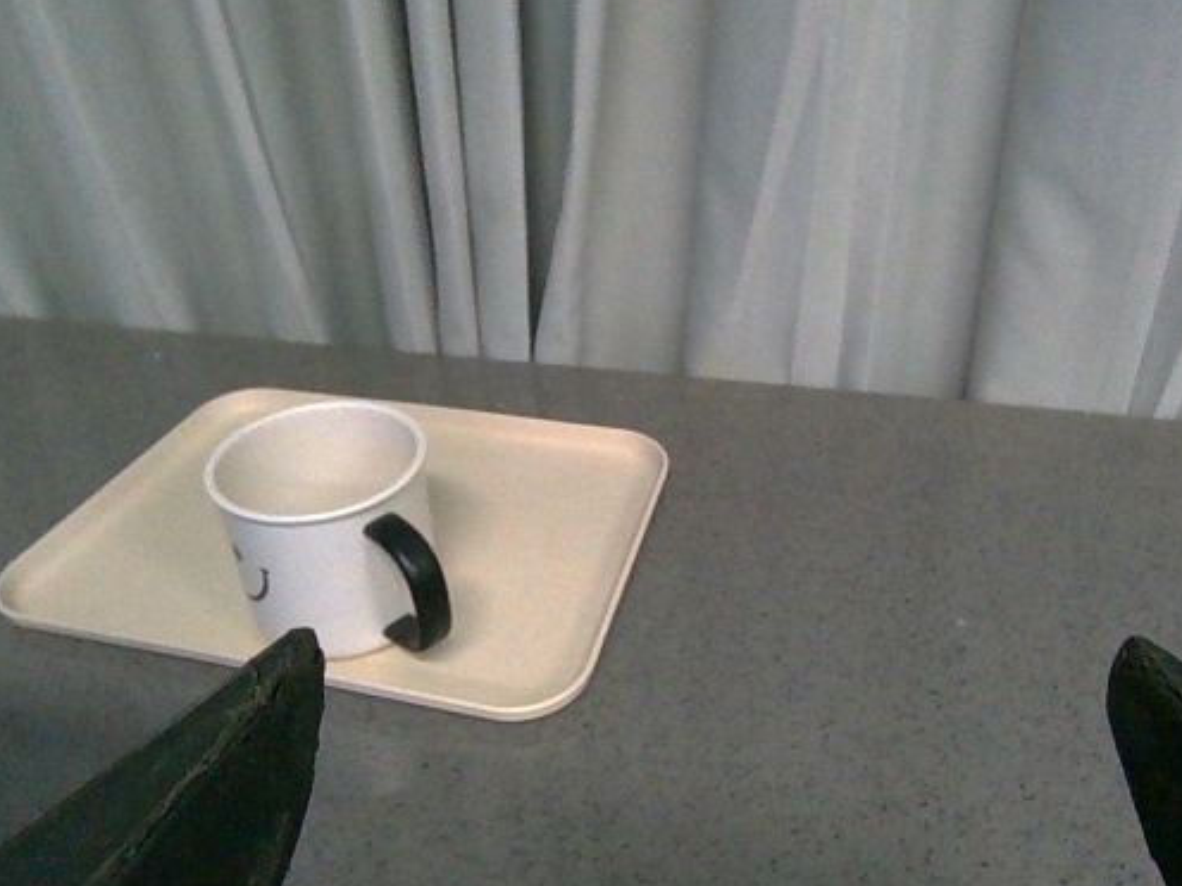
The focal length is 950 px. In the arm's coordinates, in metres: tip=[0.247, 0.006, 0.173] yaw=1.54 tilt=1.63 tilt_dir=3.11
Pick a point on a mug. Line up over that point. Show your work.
Mug: at (318, 525)
Going straight down, the gripper lands: below the image
Error right in the image ≈ -0.142 m
Error up in the image ≈ 0.250 m
Image right, in the arm's axes = (cos(yaw), sin(yaw)) = (cos(1.54), sin(1.54)) = (0.031, 1.000)
Image up, in the arm's axes = (-sin(yaw), cos(yaw)) = (-1.000, 0.031)
Move = error right · image right + error up · image up = -0.142 · (0.031, 1.000) + 0.250 · (-1.000, 0.031) = (-0.254, -0.134) m
Goal = tip + move = (0.247, 0.006) + (-0.254, -0.134) = (-0.007, -0.128) m
Length of the move = √((-0.254)² + (-0.134)²) = 0.287 m
Already lined up (within 0.02 m)? 0.287 ≥ 0.02, so no
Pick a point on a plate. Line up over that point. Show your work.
Plate: at (544, 558)
Going straight down, the gripper lands: below the image
Error right in the image ≈ -0.062 m
Error up in the image ≈ 0.338 m
Image right, in the arm's axes = (cos(yaw), sin(yaw)) = (cos(1.54), sin(1.54)) = (0.031, 1.000)
Image up, in the arm's axes = (-sin(yaw), cos(yaw)) = (-1.000, 0.031)
Move = error right · image right + error up · image up = -0.062 · (0.031, 1.000) + 0.338 · (-1.000, 0.031) = (-0.340, -0.052) m
Goal = tip + move = (0.247, 0.006) + (-0.340, -0.052) = (-0.093, -0.046) m
Length of the move = √((-0.340)² + (-0.052)²) = 0.344 m
Already lined up (within 0.02 m)? 0.344 ≥ 0.02, so no
